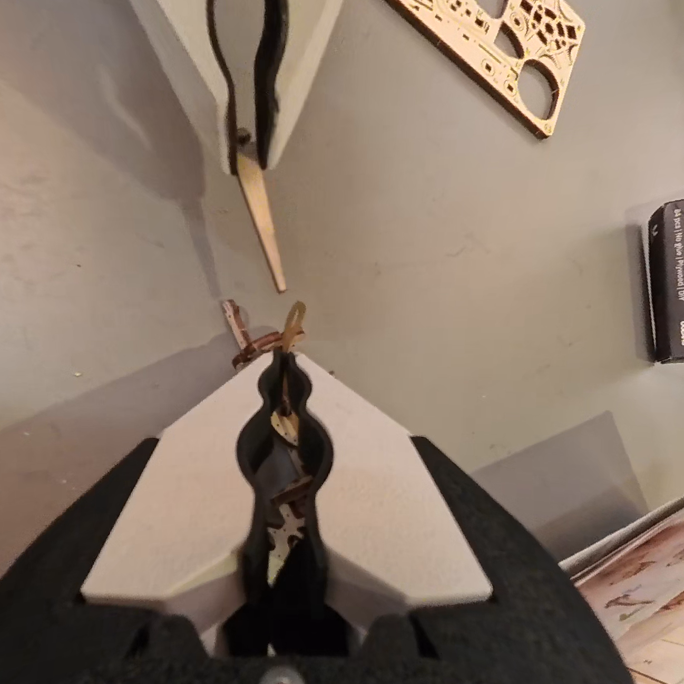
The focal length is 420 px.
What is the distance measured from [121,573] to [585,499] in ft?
0.849

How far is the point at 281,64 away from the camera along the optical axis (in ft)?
0.393

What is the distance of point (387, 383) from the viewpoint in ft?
0.654

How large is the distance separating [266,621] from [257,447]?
0.322 feet

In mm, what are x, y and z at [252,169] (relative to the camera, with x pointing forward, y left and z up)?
(142, 30, 53)

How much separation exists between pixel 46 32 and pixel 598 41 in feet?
1.057

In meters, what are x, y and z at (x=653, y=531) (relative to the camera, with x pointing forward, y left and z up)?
(0.221, -0.153, -0.097)

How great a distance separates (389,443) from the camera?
0.306 ft

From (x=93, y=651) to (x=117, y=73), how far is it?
19.3cm

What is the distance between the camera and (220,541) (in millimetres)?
66

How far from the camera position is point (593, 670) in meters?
0.054

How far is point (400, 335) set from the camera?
208 millimetres

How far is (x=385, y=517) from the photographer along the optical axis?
0.074 meters

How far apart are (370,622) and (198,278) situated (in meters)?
0.138

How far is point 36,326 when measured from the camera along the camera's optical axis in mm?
135

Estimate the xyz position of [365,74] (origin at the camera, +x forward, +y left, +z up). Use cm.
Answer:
(22.6, -0.8, 12.5)

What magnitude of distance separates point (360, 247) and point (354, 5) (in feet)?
0.389

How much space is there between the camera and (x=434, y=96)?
0.246 meters
